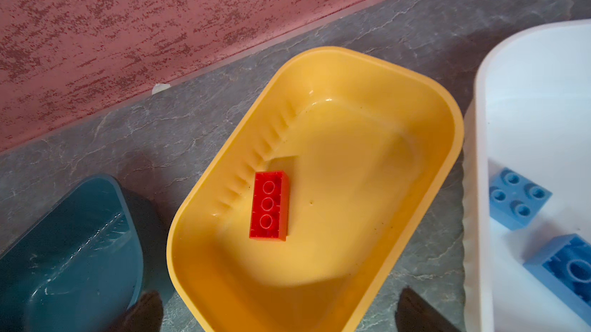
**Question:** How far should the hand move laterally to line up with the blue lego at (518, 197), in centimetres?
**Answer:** right 18.1 centimetres

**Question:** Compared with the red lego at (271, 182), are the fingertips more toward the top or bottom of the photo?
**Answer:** bottom

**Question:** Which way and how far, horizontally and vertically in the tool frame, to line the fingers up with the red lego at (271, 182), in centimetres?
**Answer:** left 0.2 centimetres and down 3.5 centimetres

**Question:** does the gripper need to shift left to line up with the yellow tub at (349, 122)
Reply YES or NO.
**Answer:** NO

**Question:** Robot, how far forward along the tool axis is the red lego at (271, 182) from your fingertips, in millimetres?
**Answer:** 151 millimetres

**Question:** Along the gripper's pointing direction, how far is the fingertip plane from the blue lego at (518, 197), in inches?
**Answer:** 3.4 inches

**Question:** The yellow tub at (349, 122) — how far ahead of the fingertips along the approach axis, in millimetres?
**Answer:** 190 millimetres

